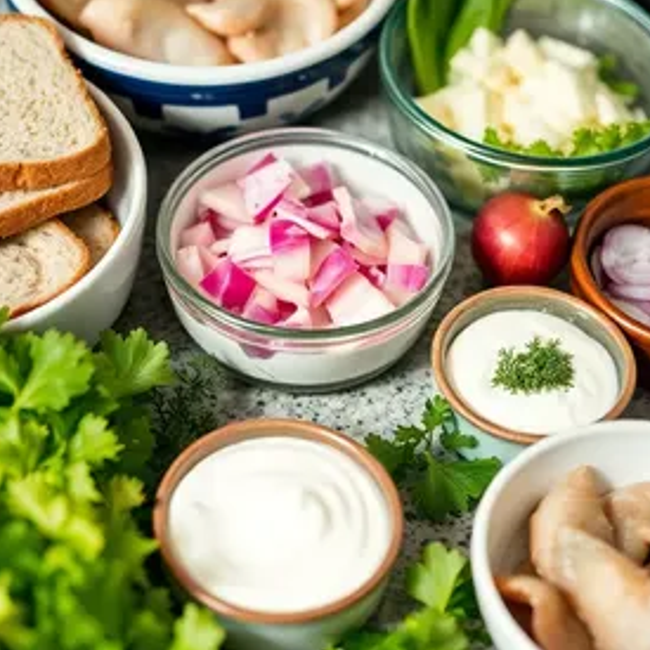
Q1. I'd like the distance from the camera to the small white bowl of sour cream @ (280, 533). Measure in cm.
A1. ~89.0 centimetres.

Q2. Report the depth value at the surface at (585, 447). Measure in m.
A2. ~0.929 metres.

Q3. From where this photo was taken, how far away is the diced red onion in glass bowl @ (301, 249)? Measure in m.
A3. ~0.980 metres.

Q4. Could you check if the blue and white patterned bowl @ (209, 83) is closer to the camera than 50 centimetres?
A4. Nope.

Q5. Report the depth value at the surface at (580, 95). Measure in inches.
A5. ~41.9 inches.

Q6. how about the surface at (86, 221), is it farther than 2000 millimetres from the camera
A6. Nope.

